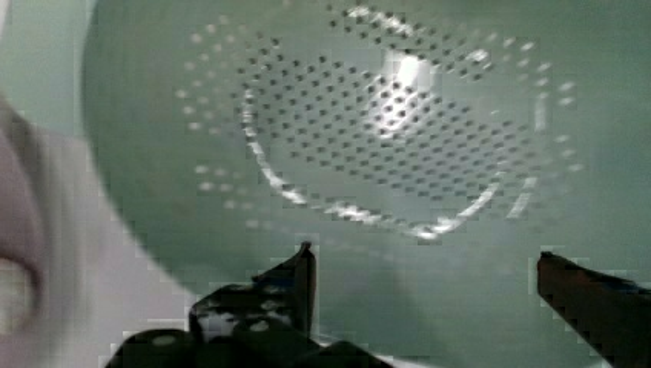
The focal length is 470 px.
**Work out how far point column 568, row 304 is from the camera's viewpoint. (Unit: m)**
Around 0.15 m.

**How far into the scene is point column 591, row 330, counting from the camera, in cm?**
The camera is 14 cm from point column 591, row 330.

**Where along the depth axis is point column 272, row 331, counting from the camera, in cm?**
10 cm from the camera.

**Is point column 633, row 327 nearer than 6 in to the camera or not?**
Yep.

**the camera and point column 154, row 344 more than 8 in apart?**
Nope.

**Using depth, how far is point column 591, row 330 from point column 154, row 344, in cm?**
Just about 12 cm.

